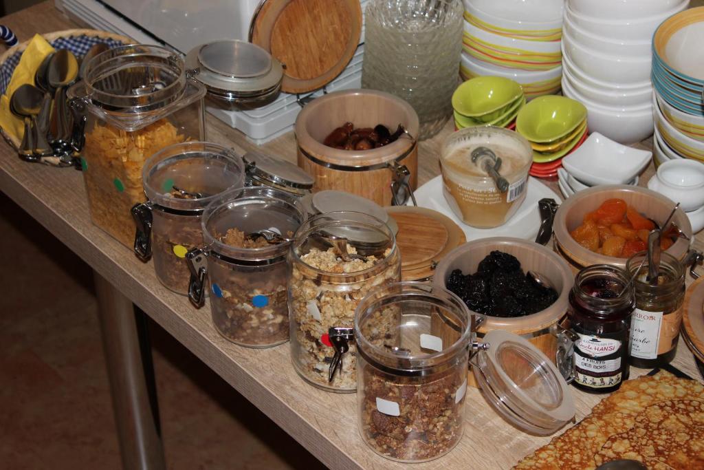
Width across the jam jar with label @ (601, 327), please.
Around 0.052 m

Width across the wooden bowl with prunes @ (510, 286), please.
Around 0.123 m

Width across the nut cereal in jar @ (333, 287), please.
Around 0.101 m

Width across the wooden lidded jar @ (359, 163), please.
Around 0.137 m

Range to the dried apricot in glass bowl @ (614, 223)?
Around 1.395 m

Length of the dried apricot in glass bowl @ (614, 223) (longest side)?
Around 0.130 m

